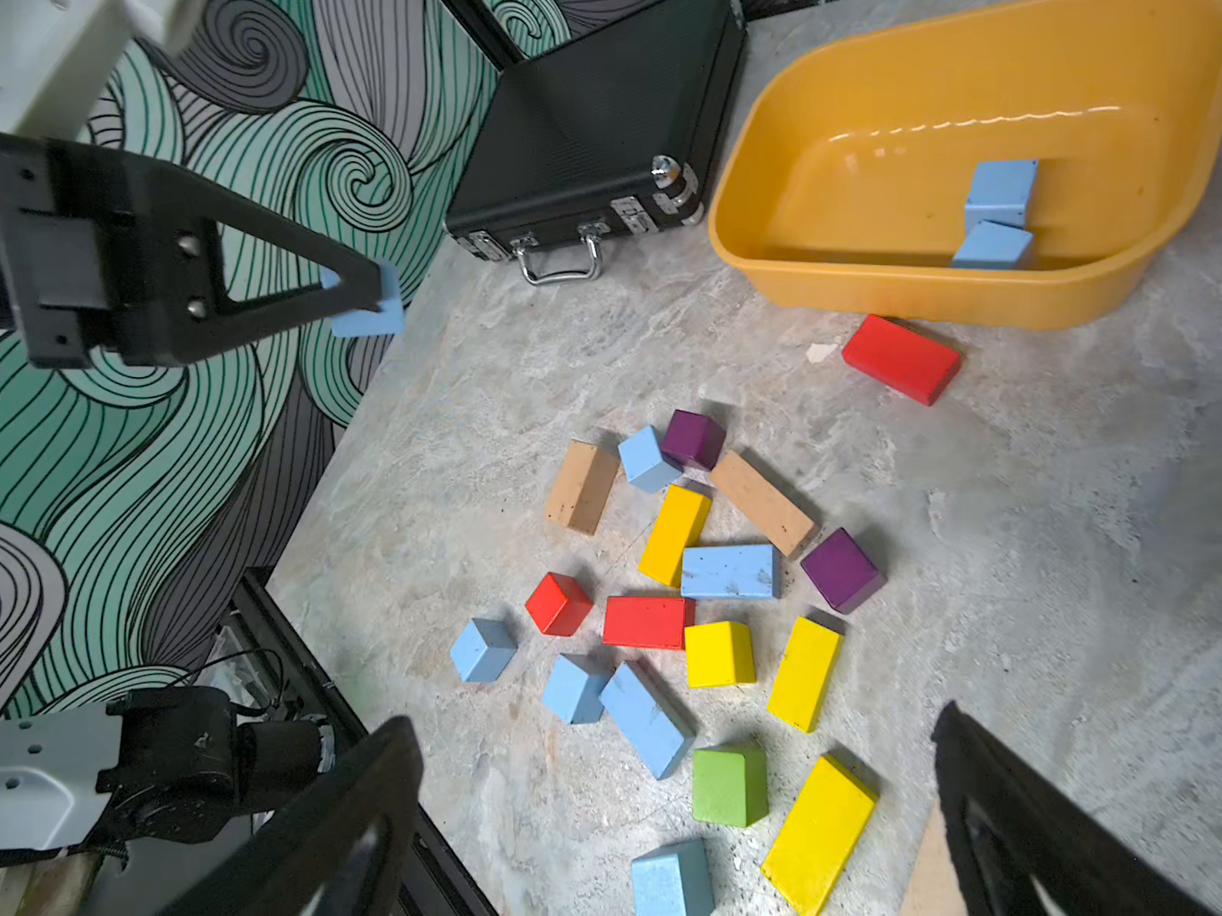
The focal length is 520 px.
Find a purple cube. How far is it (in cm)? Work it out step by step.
Location: (843, 572)
Endpoints: (819, 590), (863, 554)
Span in the image = sqrt((863 - 819)^2 + (590 - 554)^2) = 57 px
True span: about 2.8 cm
Depth = focal length * true span / span in the image = 520 * 2.8 / 57 = 25.5 cm
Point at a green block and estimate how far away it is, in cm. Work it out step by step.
Location: (730, 776)
Endpoints: (693, 787), (766, 784)
Span in the image = sqrt((766 - 693)^2 + (787 - 784)^2) = 73 px
True span: about 3.8 cm
Depth = focal length * true span / span in the image = 520 * 3.8 / 73 = 27.1 cm
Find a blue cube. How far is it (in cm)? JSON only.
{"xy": [577, 680], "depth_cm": 32.3}
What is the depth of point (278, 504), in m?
0.657
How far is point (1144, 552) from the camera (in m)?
0.236
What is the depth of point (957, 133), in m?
0.349
